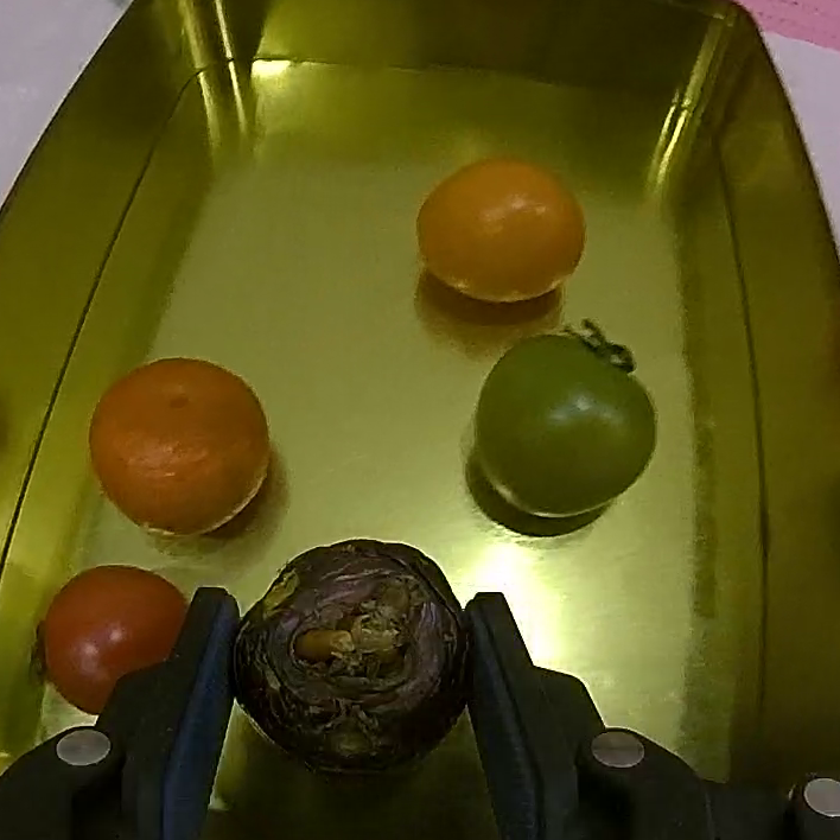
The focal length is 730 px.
Prompt: Find the true width of the green fruit at (564, 414). Tell me briefly.
Response: The green fruit at (564, 414): about 0.036m.

Prompt: Who's farther from the camera here, the green fruit at (564, 414) or the dark wrinkled fruit at (352, 655)? Tell me briefly.
Response: Farther: the green fruit

Prompt: Work out how far the green fruit at (564, 414) is from the gold tin at (221, 195). Tell me briefly.
Response: Approximately 0.119m.

